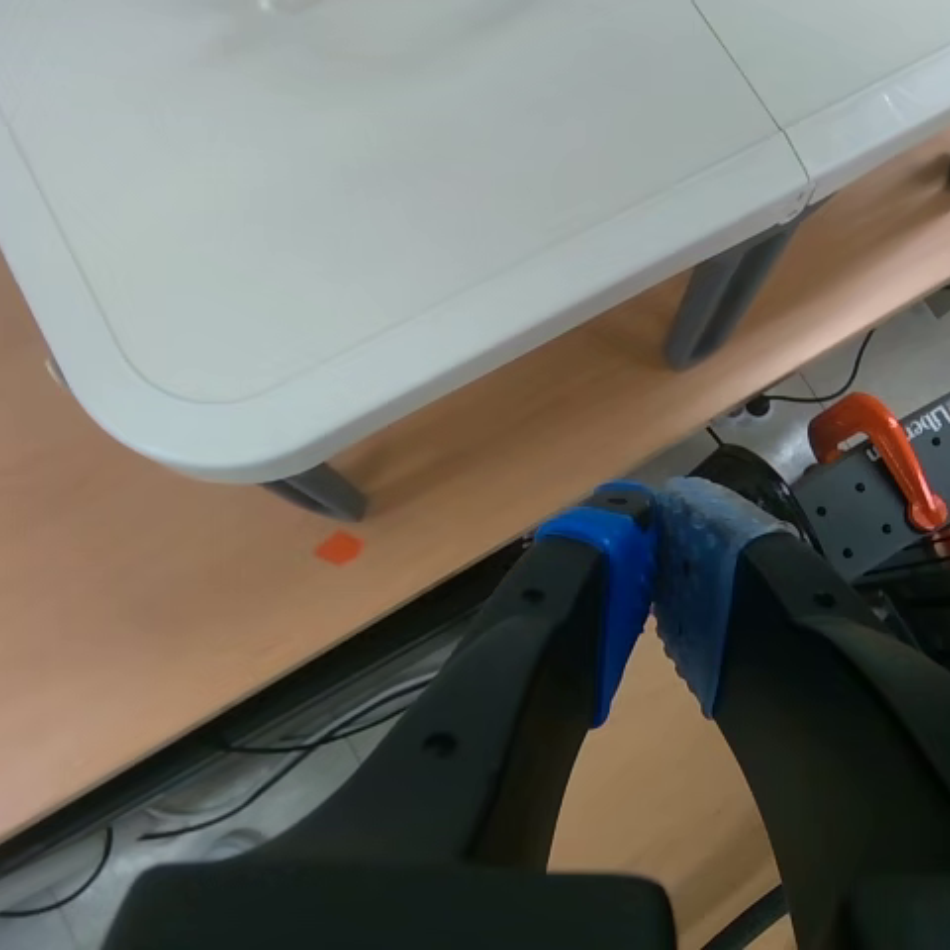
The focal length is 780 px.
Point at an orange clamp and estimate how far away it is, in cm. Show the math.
Pixel: (875, 424)
Edge pixels: (822, 411), (943, 497)
Size in pixels = √((943 - 822)² + (497 - 411)²) = 148 px
True size ≈ 10.0 cm
Depth = focal length × true size / size in pixels = 780 × 10.0 / 148 = 52.7 cm
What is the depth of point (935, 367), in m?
1.378
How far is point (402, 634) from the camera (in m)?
0.582
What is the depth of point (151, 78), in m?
0.287
